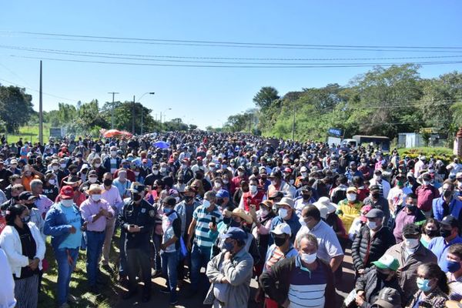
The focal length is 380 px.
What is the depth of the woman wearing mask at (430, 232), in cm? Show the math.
Edge pixels: (427, 218), (427, 247)
Real size ≈ 37.0 cm
Size in pixels = 247 - 218 = 29 px
Distance = focal length × real size / size in pixels = 380 × 37.0 / 29 = 484.8 cm
